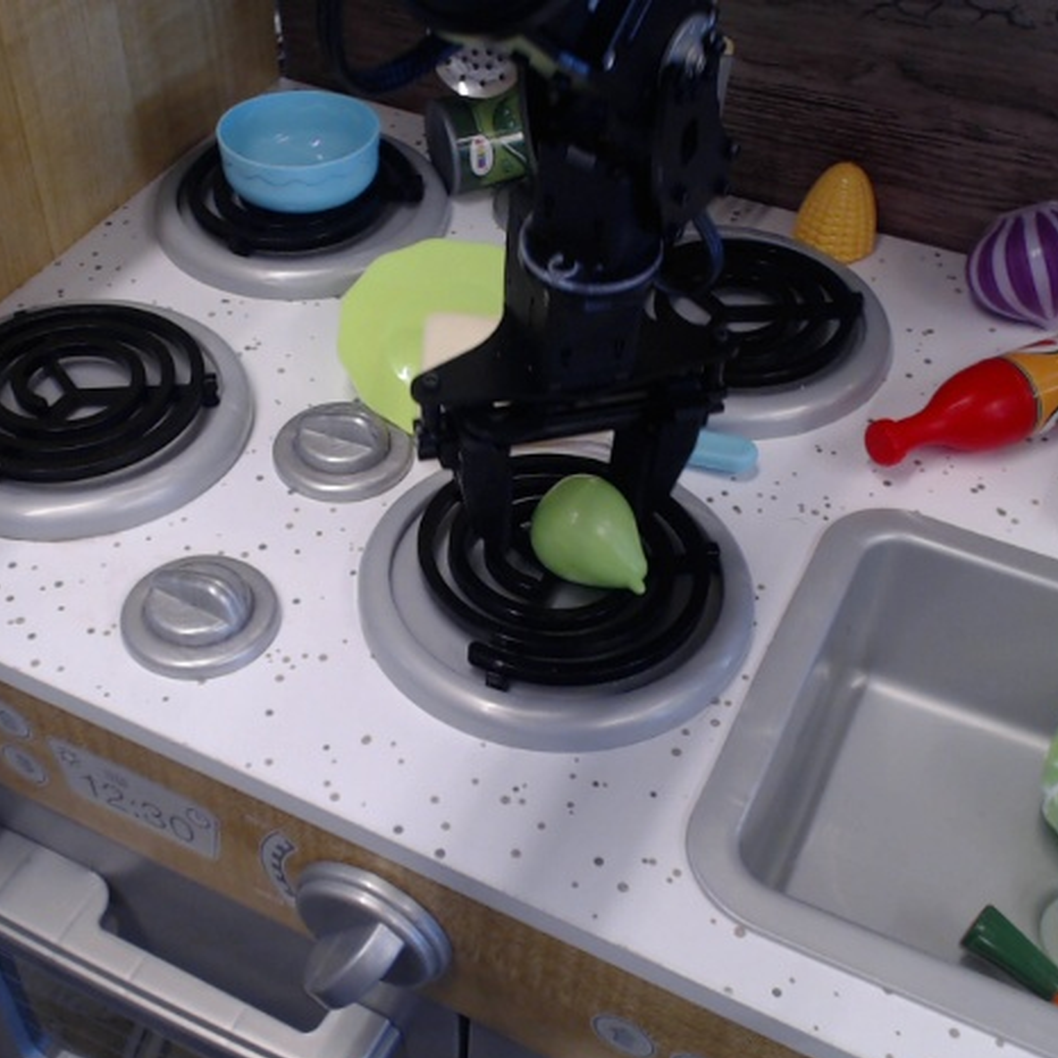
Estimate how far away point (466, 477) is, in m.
0.424
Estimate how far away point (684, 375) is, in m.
0.429
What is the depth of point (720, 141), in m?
0.364
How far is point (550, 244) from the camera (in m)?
0.379
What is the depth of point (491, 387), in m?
0.409
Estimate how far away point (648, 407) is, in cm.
43.4
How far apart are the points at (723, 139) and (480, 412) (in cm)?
10.6
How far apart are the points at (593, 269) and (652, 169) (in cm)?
3.7
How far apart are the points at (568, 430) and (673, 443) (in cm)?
3.3
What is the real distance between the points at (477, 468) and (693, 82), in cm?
13.6
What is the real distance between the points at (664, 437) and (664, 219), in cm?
9.0
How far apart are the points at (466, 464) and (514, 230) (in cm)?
7.1
